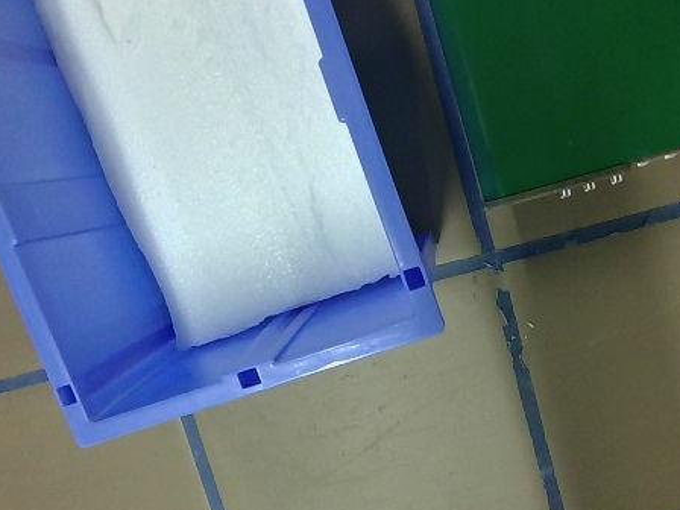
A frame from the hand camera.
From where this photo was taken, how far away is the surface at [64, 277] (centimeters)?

The surface at [64, 277] sits about 39.0cm away.

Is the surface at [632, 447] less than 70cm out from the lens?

Yes.

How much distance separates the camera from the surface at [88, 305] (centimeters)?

Roughly 40.2cm from the viewpoint.

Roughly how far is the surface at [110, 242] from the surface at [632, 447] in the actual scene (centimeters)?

They're about 36.8cm apart.

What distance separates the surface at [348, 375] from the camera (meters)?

The surface at [348, 375] sits about 0.489m away.

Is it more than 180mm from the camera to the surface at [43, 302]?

Yes.

